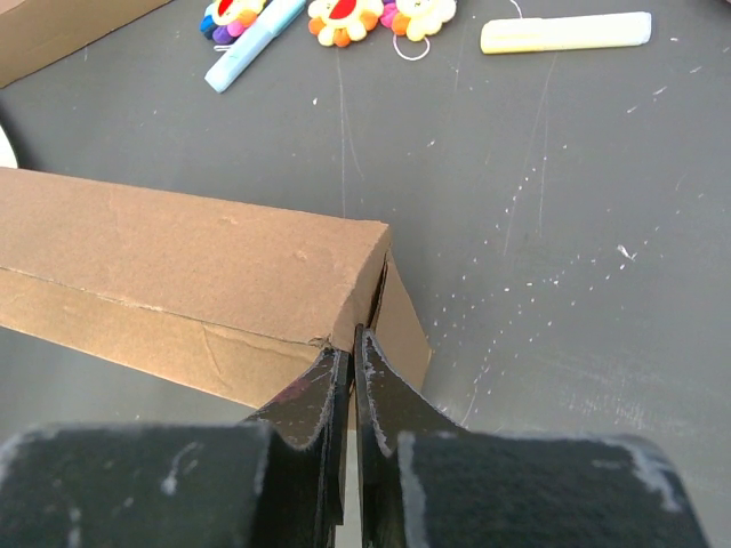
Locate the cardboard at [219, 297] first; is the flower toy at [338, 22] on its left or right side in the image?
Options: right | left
right
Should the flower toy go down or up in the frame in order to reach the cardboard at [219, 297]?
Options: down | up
down
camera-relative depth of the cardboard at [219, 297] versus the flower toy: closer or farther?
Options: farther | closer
closer
